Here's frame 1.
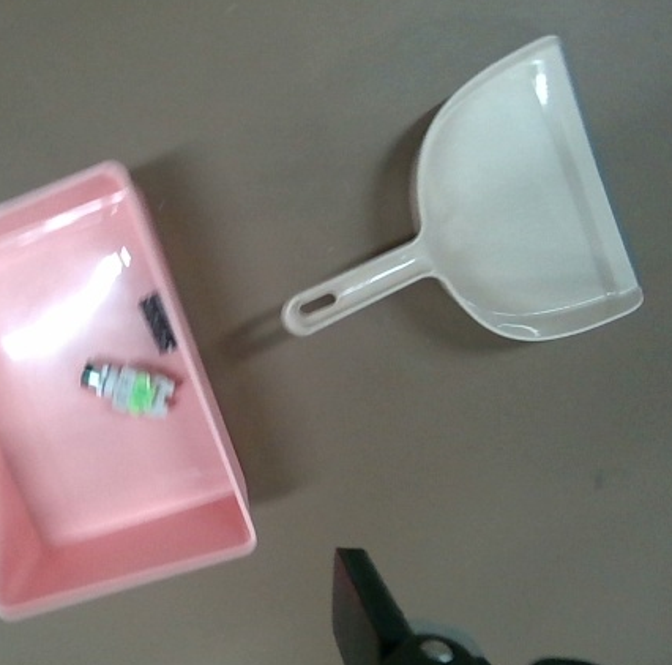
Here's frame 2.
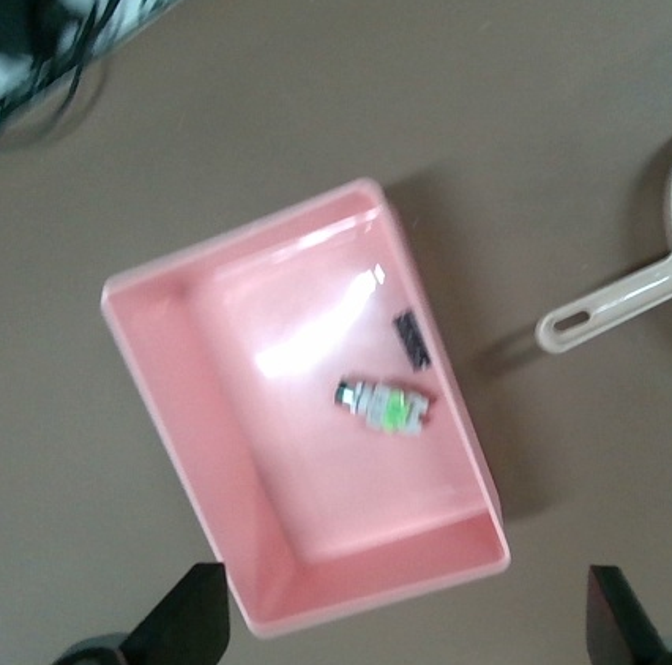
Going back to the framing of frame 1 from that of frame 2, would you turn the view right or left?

right

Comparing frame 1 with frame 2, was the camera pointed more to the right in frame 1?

yes

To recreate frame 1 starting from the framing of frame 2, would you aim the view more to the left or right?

right

